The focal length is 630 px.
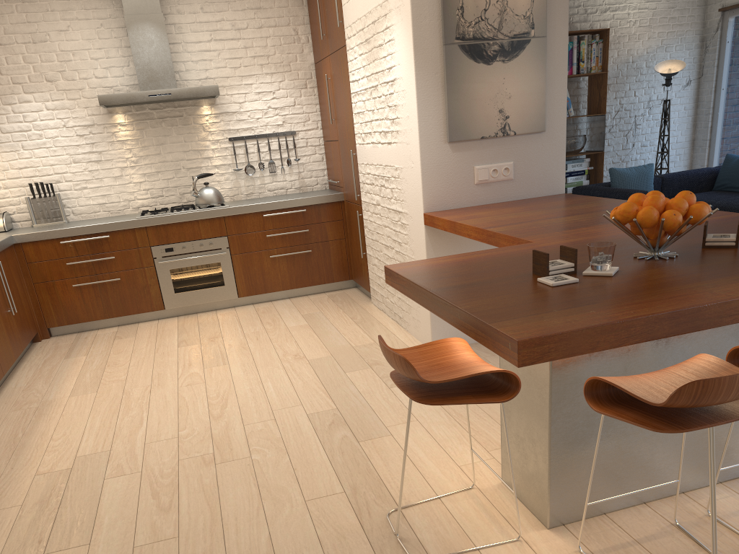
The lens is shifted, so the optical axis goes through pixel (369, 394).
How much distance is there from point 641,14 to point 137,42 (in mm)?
5647

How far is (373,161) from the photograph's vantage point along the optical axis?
475cm

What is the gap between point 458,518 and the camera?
2467 mm

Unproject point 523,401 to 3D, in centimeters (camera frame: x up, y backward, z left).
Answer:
(-3, -233, -57)

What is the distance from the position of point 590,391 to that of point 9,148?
18.6 feet

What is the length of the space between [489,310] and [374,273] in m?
3.63

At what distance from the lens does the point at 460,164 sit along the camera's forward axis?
3.90 m

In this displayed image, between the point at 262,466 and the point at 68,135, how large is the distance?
14.1ft

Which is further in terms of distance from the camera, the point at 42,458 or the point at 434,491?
the point at 42,458

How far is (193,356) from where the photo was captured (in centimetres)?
471

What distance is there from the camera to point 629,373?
2194 mm

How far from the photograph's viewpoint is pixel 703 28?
7520 millimetres

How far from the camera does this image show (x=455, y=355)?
7.40 ft

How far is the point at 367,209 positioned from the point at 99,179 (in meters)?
2.60

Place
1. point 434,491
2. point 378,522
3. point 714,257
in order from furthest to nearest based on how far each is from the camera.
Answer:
point 434,491 → point 378,522 → point 714,257

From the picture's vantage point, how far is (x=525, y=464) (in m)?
2.42

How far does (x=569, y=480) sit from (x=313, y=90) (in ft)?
16.7

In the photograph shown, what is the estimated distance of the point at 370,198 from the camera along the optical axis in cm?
501

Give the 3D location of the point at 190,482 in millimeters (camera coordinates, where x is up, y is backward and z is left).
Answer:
(-414, -2936, 834)

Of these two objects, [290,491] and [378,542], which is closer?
[378,542]

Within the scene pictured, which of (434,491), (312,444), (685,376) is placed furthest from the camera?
(312,444)

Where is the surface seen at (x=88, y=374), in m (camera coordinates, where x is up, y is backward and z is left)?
(0.15, -4.57, 2.04)

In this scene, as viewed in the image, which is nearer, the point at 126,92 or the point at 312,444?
the point at 312,444
